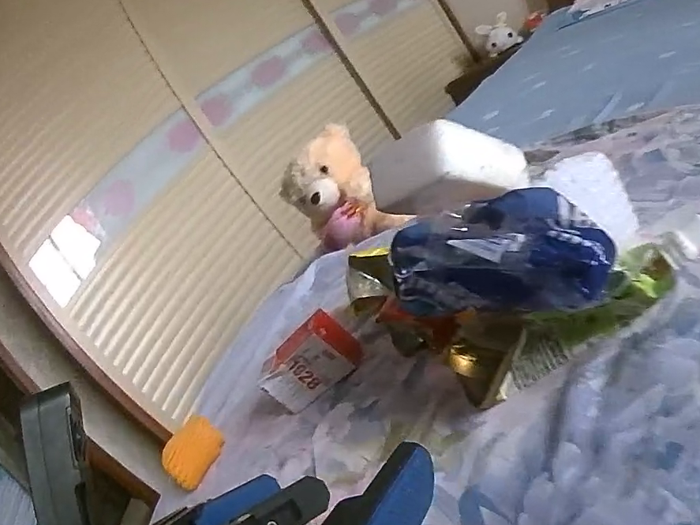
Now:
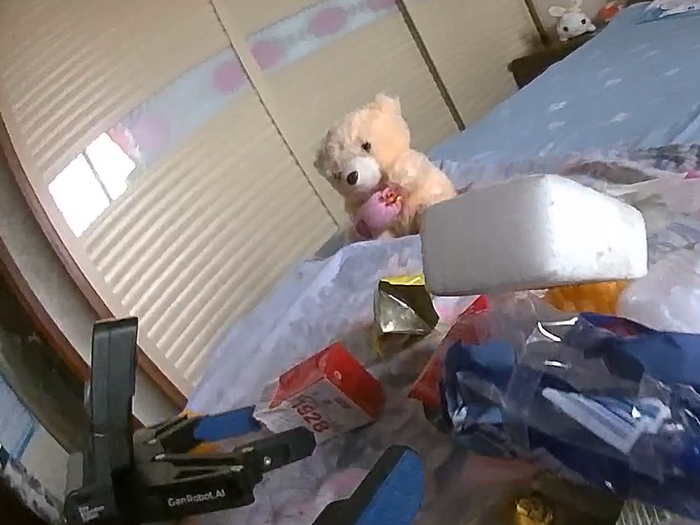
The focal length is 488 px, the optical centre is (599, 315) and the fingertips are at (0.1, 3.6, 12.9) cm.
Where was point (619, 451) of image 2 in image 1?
[493, 262]
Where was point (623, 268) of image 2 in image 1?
[504, 180]
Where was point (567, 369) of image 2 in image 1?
[464, 230]
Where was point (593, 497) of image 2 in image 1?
[498, 326]
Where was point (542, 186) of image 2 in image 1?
[435, 126]
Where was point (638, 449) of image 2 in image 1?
[504, 258]
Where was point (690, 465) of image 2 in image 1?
[535, 259]
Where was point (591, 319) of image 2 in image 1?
[477, 202]
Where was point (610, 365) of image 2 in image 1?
[490, 224]
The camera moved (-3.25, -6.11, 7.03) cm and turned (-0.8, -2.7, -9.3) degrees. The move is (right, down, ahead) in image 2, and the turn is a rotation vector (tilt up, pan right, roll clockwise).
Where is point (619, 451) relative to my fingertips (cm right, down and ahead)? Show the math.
Same point in image 1: (493, 262)
Lens distortion: small
Corrected for the turn = (493, 262) rotated by (0.8, 2.7, 9.3) degrees = (527, 241)
Parallax in y = 241 - 451 = -210 px
Pixels from centre = 241 - 315 = -74 px
Depth = (focal length · move down - pixels from centre · move ahead) / parallax = (488 · (-6.11) - (-74) · 7.03) / (-210) = (-2981.68 - (-520.22)) / (-210) = -2461.46 / (-210) = 11.7 cm
Right of the camera = (x - centre x) · depth / focal length = (619 - 599) · 11.7 / 488 = 0.5 cm
Down from the camera = (y - centre y) · depth / focal length = (451 - 315) · 11.7 / 488 = 3.3 cm
From the fingertips = (right, down, depth) - fingertips = (0.5, 3.3, 11.7) - (0.1, 3.6, 12.9) = (0.4, -0.3, -1.2) cm
Between the fingers? yes
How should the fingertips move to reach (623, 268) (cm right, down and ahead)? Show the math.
Same point in image 1: (504, 180)
Lens distortion: too large to triangulate
Depth by eye ≈ 15.7 cm
Right of the camera = (x - centre x) · depth / focal length = (623 - 599) · 15.7 / 488 = 0.8 cm
Down from the camera = (y - centre y) · depth / focal length = (268 - 315) · 15.7 / 488 = -1.5 cm
From the fingertips = (right, down, depth) - fingertips = (0.8, -1.5, 15.7) - (0.1, 3.6, 12.9) = (0.7, -5.1, 2.8) cm
Between the fingers? no
